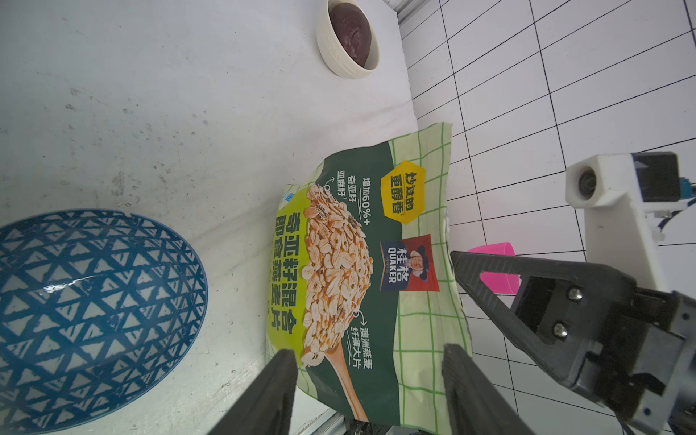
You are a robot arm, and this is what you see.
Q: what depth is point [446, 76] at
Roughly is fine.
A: Around 60 centimeters.
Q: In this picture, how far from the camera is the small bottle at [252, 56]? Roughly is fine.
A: This photo doesn't show any small bottle.
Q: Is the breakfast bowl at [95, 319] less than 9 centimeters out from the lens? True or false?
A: false
